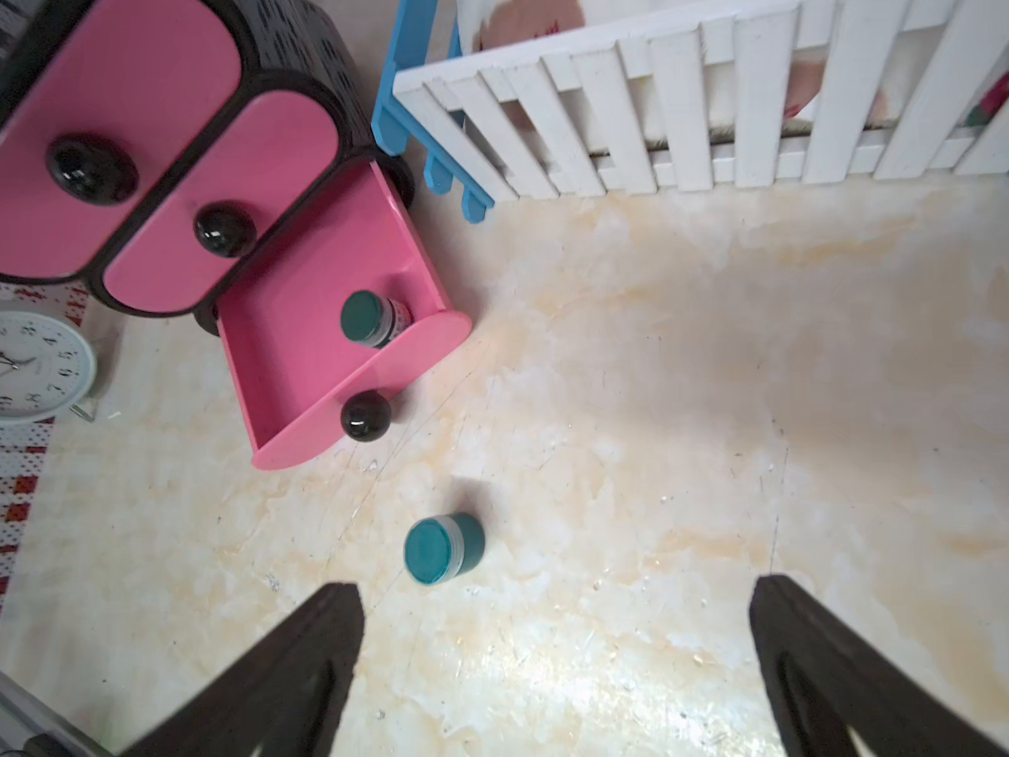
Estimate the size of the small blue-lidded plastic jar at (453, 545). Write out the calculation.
Physical size ≈ 4.5 cm
Opposite edges: (405, 557), (484, 538)
Size in the image = √((484 − 405)² + (557 − 538)²) = 81 px
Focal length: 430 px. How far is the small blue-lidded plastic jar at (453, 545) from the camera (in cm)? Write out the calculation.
Distance from the camera = focal length × physical size / size in the image = 430 × 4.5 / 81 = 23.9 cm
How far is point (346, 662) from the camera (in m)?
0.092
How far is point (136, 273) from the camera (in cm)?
26.5
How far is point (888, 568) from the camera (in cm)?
18.4
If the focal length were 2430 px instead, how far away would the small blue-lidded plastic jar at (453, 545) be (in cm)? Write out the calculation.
Distance from the camera = focal length × physical size / size in the image = 2430 × 4.5 / 81 = 135.0 cm
